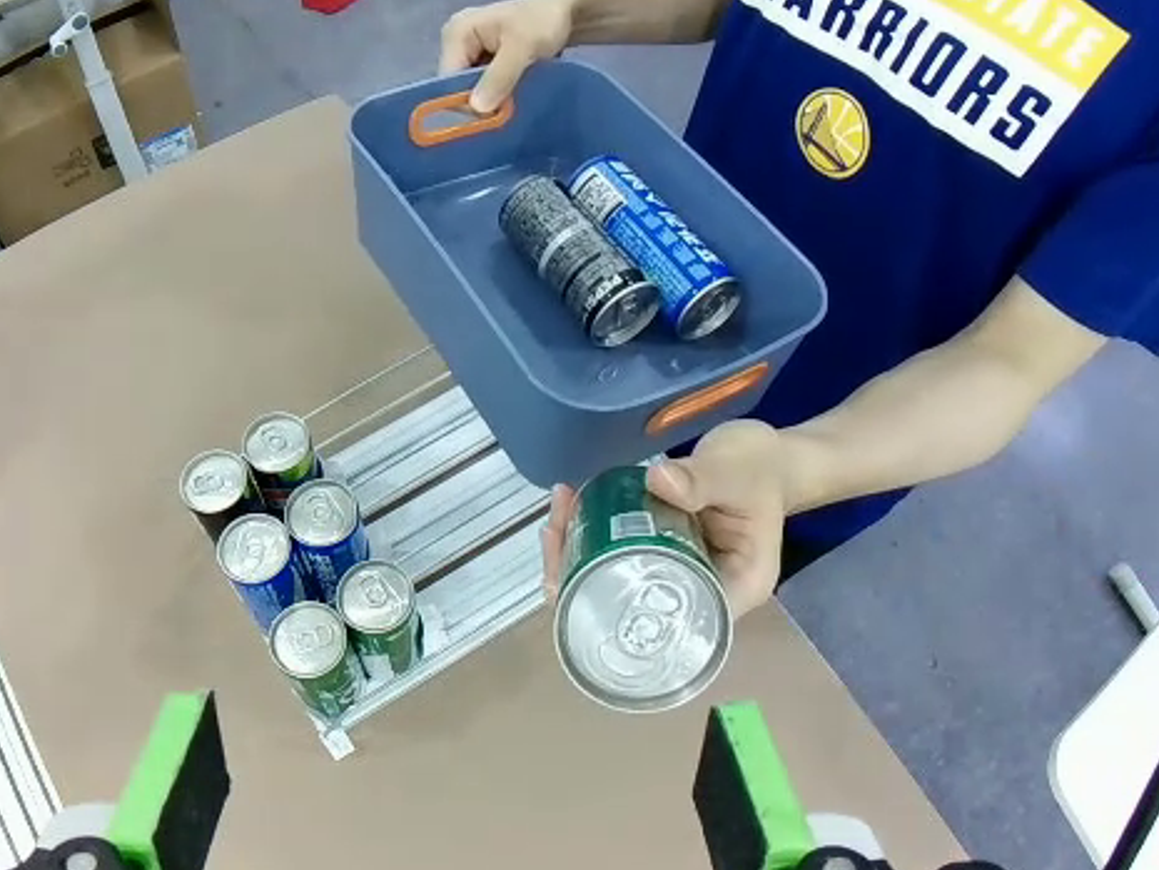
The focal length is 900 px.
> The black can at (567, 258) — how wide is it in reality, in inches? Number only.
1.8
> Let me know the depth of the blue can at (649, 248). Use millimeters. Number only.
531
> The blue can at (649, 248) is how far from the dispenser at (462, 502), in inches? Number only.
12.2
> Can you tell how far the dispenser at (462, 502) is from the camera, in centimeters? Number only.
76.7
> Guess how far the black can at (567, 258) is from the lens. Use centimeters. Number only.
52.8
